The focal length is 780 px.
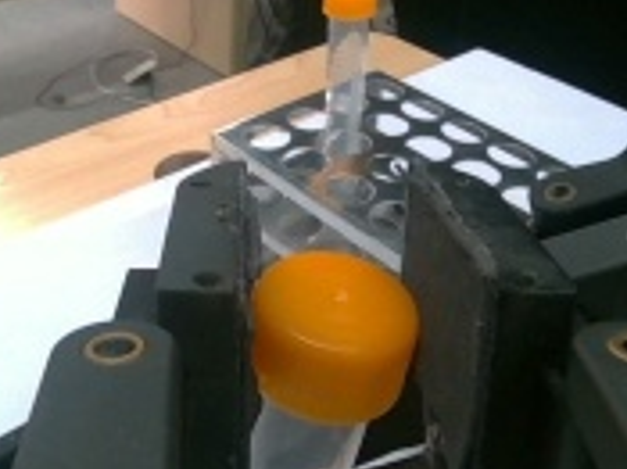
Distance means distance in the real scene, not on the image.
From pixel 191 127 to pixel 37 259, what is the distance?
0.174m

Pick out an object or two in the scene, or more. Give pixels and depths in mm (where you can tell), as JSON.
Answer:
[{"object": "perforated metal rack", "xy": [456, 148], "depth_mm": 320}, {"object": "clear plastic tube", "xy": [334, 334]}]

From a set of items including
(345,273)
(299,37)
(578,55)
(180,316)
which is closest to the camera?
(180,316)

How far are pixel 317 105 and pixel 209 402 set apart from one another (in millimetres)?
273

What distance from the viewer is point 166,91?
1.925m

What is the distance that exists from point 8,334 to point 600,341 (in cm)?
28.8

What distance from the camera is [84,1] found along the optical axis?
2377 mm

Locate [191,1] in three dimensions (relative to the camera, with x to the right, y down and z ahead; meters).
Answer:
(-0.307, -0.582, 1.914)

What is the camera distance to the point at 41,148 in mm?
466

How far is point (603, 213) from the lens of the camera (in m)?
0.130

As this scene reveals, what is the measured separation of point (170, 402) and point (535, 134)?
0.454m

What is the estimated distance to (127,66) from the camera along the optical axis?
2034mm

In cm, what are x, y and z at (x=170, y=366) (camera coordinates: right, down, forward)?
(-1.3, 1.2, 6.8)

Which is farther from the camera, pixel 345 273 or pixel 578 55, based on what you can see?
pixel 578 55

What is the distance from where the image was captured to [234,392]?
78 millimetres

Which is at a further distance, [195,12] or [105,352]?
[195,12]

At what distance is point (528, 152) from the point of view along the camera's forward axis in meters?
0.324

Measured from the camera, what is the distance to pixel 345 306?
0.095 meters
